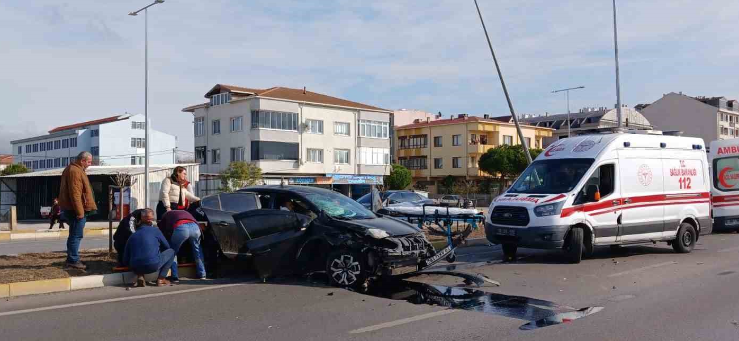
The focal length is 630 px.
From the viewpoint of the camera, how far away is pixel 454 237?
12621mm

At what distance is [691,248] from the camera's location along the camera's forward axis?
48.6ft

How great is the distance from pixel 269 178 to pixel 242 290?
45.1 metres

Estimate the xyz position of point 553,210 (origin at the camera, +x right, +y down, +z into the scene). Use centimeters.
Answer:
(356, 77, 1209)

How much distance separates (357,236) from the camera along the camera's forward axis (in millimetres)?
9267

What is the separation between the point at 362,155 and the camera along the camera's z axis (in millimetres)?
61990

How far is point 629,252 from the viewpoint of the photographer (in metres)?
14.8

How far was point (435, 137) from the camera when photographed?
78462 millimetres

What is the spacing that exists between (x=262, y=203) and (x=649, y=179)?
8588mm

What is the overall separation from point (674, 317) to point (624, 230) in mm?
5988

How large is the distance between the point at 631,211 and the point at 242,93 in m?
48.1

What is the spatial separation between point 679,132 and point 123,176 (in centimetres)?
2911

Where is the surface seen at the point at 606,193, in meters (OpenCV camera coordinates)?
(4.93, 0.47, 12.99)

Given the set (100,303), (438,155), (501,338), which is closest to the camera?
(501,338)

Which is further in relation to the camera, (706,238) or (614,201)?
(706,238)

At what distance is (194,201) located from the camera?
11.5 m

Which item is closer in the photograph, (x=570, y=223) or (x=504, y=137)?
(x=570, y=223)

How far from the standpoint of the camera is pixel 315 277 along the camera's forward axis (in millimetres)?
10354

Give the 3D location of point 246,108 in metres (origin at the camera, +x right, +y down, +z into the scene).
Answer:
(-10.56, -5.37, 54.55)

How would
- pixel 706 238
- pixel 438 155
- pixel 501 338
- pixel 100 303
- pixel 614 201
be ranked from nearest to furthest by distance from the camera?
pixel 501 338
pixel 100 303
pixel 614 201
pixel 706 238
pixel 438 155

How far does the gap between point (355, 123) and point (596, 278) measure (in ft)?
170

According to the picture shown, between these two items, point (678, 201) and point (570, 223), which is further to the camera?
point (678, 201)

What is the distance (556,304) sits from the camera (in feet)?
27.2
